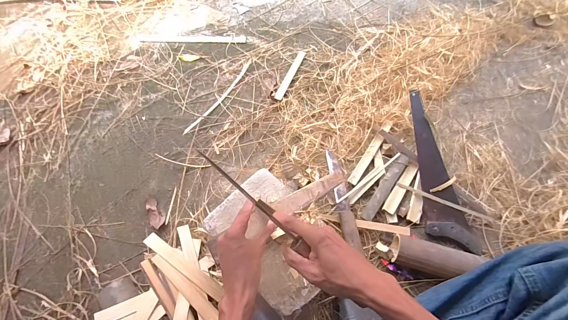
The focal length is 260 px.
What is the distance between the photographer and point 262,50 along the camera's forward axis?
915 millimetres

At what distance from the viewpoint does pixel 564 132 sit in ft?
2.422

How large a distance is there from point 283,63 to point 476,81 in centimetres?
61.6

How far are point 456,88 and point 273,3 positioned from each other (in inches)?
28.41

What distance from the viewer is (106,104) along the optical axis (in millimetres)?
851

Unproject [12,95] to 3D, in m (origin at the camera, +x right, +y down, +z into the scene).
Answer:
(-0.885, -0.209, 0.860)

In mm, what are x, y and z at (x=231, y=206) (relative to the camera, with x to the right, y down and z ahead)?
(-123, 109, 617)

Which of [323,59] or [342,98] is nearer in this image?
[342,98]

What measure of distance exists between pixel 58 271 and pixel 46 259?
4.9 centimetres

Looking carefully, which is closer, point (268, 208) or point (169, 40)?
point (268, 208)

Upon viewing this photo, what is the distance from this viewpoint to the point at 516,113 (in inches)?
30.37

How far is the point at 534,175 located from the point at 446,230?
302 mm

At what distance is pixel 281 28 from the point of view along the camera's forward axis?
960 millimetres

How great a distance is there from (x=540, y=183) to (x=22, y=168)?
141.0 centimetres

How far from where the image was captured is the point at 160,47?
933 millimetres

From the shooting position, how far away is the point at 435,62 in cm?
81.2

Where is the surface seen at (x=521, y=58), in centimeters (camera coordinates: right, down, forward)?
(76.2, -32.4, 84.4)

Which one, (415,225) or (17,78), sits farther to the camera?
(17,78)

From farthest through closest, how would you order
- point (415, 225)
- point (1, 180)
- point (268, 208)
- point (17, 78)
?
point (17, 78) > point (1, 180) > point (415, 225) > point (268, 208)

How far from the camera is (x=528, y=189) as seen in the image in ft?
2.169

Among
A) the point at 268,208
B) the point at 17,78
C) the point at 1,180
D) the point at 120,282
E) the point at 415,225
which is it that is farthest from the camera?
the point at 17,78

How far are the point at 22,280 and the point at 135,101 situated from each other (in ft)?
1.811

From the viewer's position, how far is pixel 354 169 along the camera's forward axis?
2.354ft
